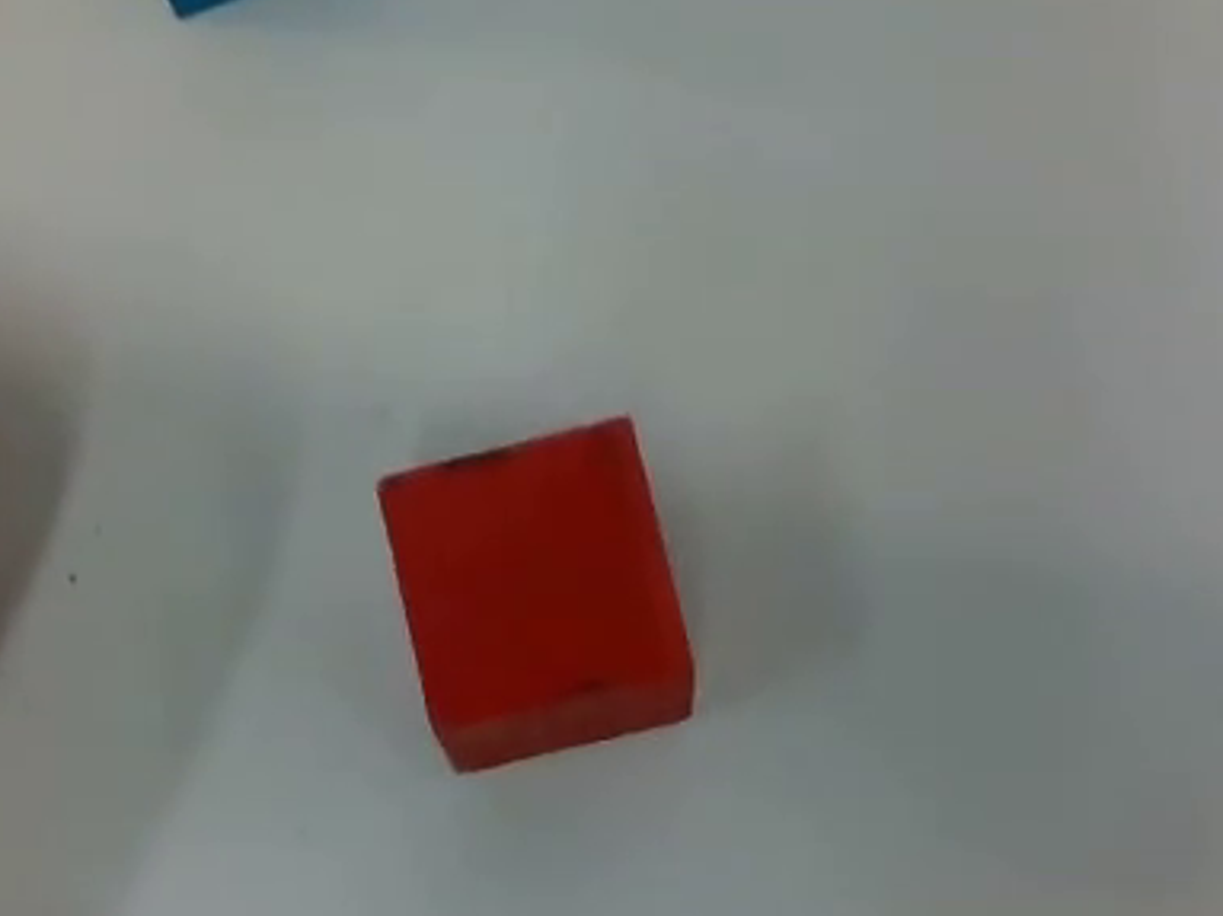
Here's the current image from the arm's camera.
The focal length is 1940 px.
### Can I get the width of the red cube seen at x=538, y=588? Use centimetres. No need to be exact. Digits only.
5

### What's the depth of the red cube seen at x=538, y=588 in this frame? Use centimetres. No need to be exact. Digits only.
35

